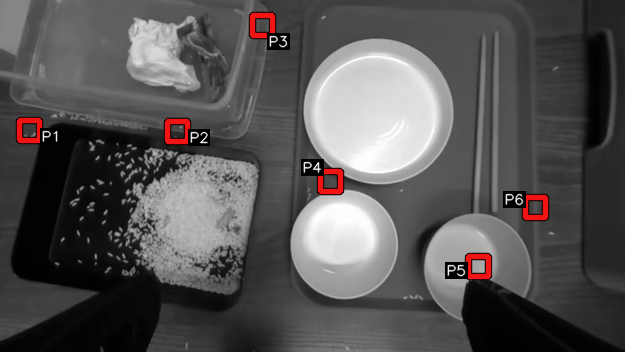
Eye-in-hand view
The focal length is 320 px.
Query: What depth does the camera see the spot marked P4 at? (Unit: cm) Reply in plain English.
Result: Around 40.7 cm.
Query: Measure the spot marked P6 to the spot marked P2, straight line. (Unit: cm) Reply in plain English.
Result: Estimated: 46.2 cm.
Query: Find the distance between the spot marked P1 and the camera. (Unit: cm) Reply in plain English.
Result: Somewhere near 41.7 cm.
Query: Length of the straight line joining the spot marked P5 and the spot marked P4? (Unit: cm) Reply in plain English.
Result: I get 21.1 cm.
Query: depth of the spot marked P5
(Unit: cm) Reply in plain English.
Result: Approximately 39.1 cm.
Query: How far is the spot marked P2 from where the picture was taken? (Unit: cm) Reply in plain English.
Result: 40.9 cm from the camera.
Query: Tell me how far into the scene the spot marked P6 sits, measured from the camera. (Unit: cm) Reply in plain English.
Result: I'd say 38.9 cm.
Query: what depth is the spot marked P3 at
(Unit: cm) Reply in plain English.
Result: Roughly 42.0 cm.
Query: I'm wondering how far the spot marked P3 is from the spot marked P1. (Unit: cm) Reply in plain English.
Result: My estimate is 33.9 cm.
